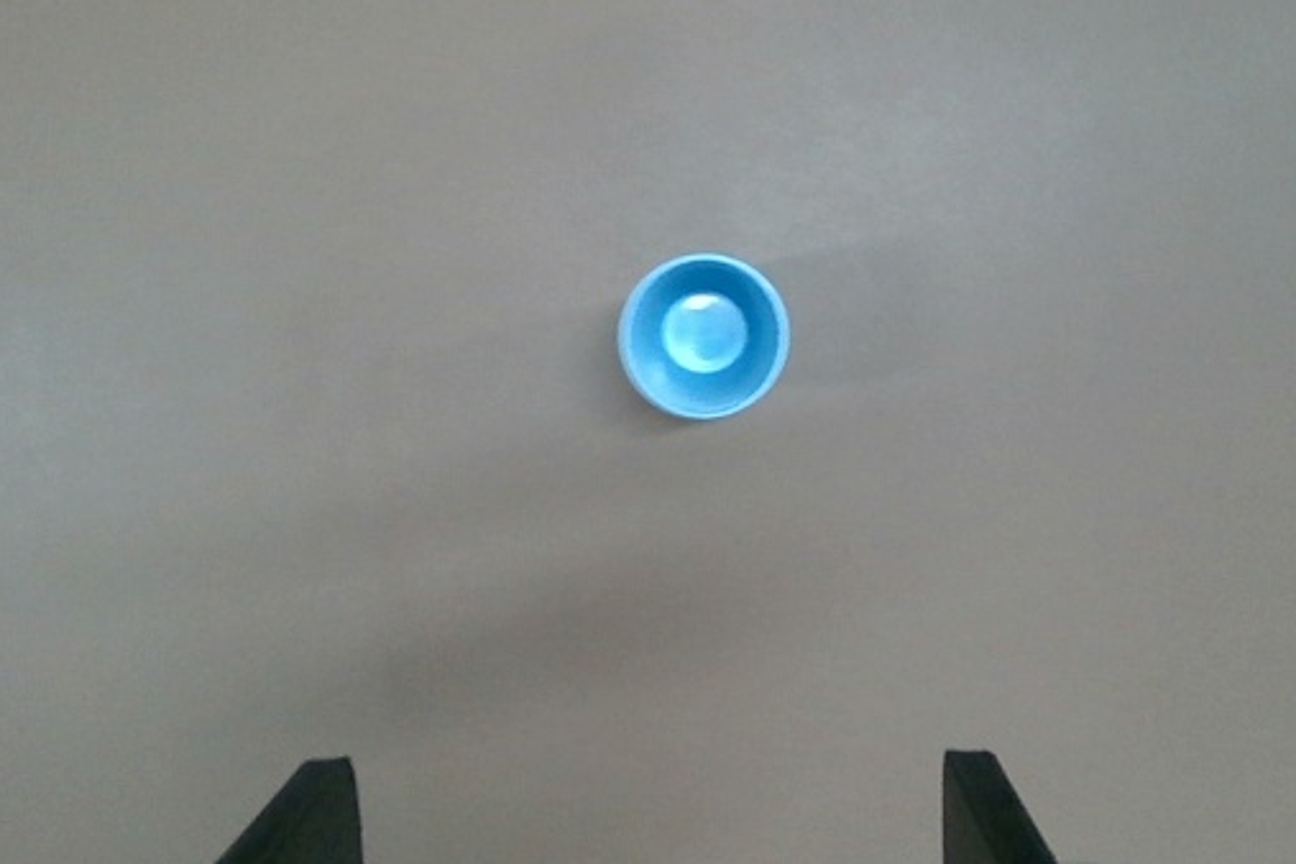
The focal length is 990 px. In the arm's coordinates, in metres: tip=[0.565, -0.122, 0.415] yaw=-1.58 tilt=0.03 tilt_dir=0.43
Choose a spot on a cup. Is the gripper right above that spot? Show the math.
Cup: at (701, 338)
Spot straight below the gripper: (702, 450)
Error right in the picture ≈ 0.000 m
Error up in the picture ≈ 0.066 m
Picture right, in the arm's axes = (cos(yaw), sin(yaw)) = (cos(-1.58), sin(-1.58)) = (-0.009, -1.000)
Picture up, in the arm's axes = (-sin(yaw), cos(yaw)) = (1.000, -0.009)
Move = error right · picture right + error up · picture up = 0.000 · (-0.009, -1.000) + 0.066 · (1.000, -0.009) = (0.066, -0.001) m
New position = tip + move = (0.565, -0.122) + (0.066, -0.001) = (0.631, -0.123) m
Length of the move = √(0.066² + (-0.001)²) = 0.066 m
Lined up (within 0.02 m)? 0.066 ≥ 0.02, so no
